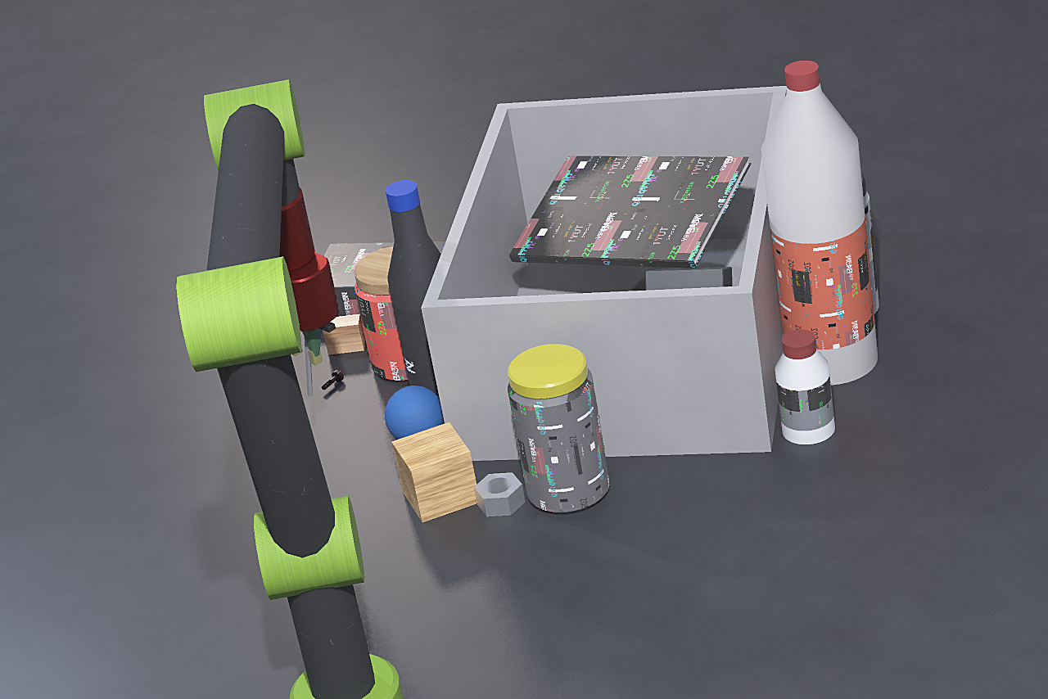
How far is the book at pixel (631,210) from where the picture was taken? -> Close to 8.0 ft.
Tell me how far into the scene the point at (556,429) sits, measured from the camera. -> Around 7.1 ft.
How far off is the nut at pixel (499,494) from whoever took this picture? -> Roughly 7.3 ft from the viewpoint.
